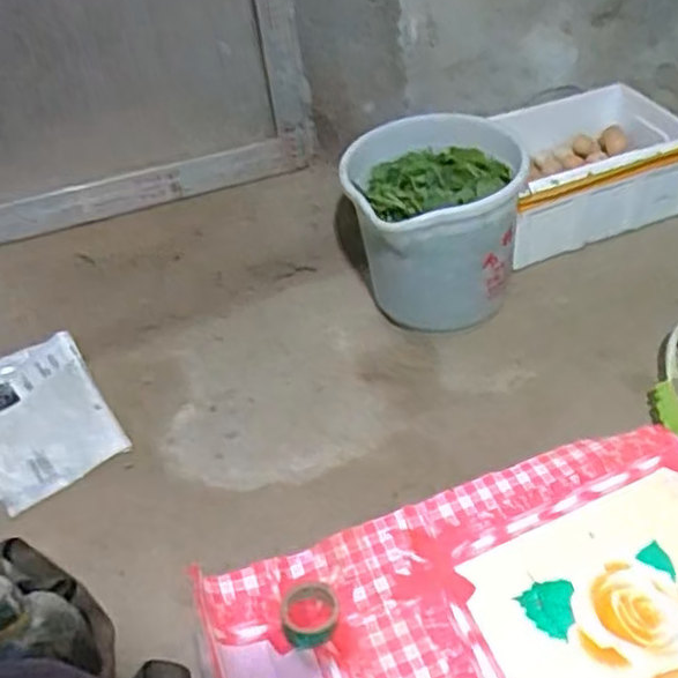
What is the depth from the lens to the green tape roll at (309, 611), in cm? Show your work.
Edges: (310, 582), (310, 648)
Actual size parallel to the image plane ≈ 4.3 cm
Size in the image = 648 − 582 = 66 px
Focal length ≈ 780 px
Distance = focal length × actual size / size in the image = 780 × 4.3 / 66 = 50.8 cm
